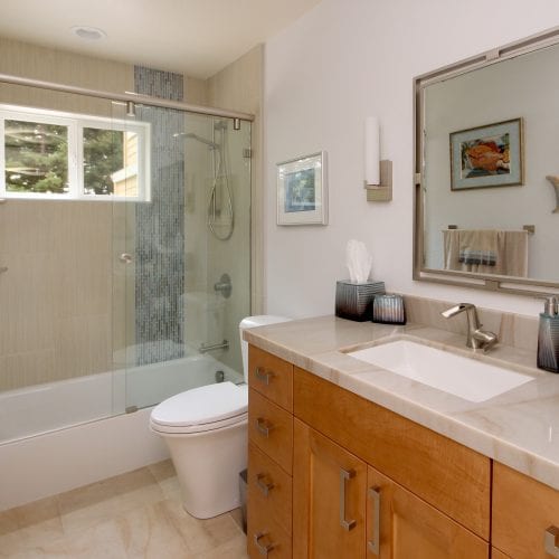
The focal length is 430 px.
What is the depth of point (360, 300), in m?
1.669
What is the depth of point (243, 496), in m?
1.882
